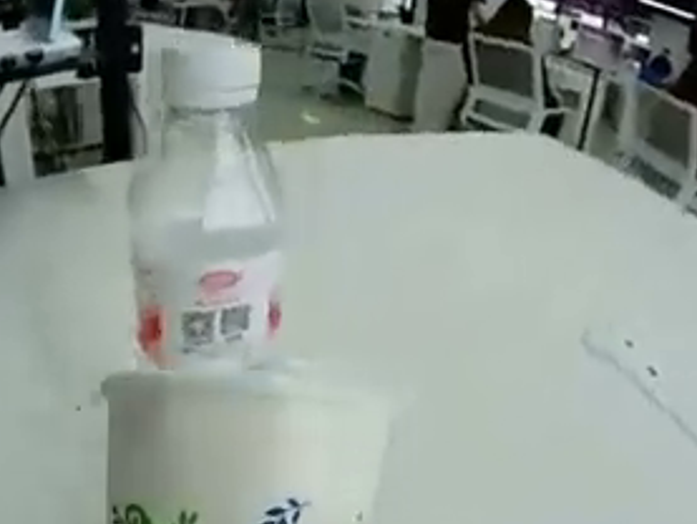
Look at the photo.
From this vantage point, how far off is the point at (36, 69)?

39.4 cm

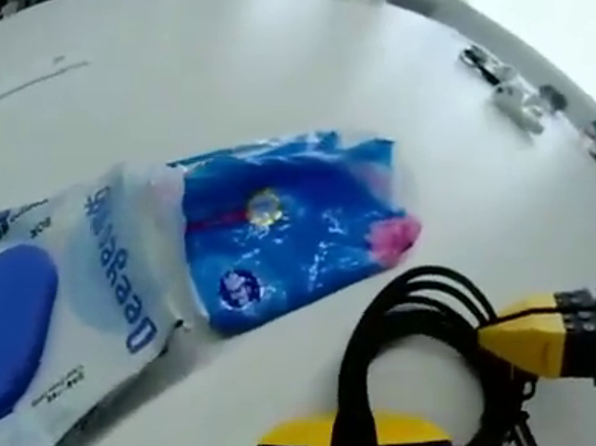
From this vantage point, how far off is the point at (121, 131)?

19.7 cm

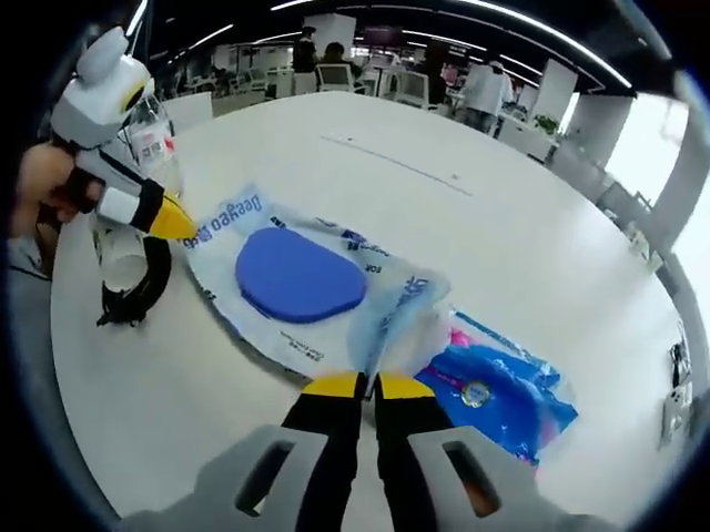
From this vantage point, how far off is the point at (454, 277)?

20.6 cm

